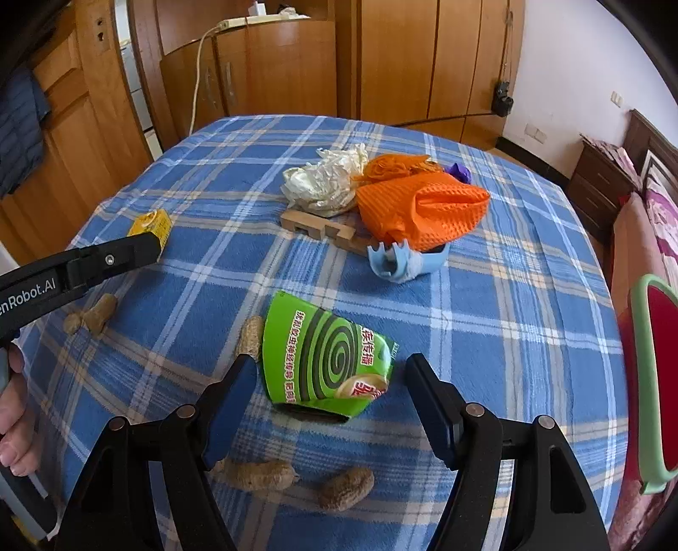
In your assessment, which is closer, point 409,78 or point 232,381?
point 232,381

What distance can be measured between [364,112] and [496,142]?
1.538m

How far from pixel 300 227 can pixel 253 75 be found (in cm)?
67.2

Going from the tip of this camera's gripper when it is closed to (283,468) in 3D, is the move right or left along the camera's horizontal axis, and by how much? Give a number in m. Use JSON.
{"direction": "left", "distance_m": 0.021}

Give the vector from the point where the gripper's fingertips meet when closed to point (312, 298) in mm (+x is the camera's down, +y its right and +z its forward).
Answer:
(-32, -13, 16)

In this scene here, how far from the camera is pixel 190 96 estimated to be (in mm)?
580

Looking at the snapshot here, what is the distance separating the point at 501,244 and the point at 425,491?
0.177 m

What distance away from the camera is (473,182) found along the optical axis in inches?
8.78

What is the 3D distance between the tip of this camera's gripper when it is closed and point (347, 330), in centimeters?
2.0

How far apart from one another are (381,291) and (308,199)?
0.251 ft

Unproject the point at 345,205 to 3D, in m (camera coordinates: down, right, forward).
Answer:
(-0.057, 0.008, 0.170)

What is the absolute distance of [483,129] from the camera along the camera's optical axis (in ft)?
4.095

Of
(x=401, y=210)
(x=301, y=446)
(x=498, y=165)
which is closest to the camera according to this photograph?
(x=301, y=446)

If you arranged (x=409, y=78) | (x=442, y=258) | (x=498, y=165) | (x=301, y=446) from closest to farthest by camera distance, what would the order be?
(x=301, y=446) < (x=442, y=258) < (x=498, y=165) < (x=409, y=78)

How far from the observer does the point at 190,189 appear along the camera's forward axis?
0.220m

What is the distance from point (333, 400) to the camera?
0.110 metres

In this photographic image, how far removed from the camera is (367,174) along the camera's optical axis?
0.162 m

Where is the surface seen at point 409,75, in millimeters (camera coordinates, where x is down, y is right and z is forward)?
(-760, 271, 667)

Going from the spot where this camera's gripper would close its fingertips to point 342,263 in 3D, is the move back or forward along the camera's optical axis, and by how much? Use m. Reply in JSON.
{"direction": "forward", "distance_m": 0.031}

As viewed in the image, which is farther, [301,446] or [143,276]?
[143,276]

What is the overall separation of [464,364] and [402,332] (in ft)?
0.125

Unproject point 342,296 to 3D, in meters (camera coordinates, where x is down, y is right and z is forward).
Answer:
(0.004, 0.005, 0.146)

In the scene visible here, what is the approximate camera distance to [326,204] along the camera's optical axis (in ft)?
0.547

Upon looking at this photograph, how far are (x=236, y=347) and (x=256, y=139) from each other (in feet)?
0.889

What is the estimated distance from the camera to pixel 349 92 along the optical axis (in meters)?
0.636

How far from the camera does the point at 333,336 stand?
121 mm

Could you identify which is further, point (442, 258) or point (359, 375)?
point (442, 258)
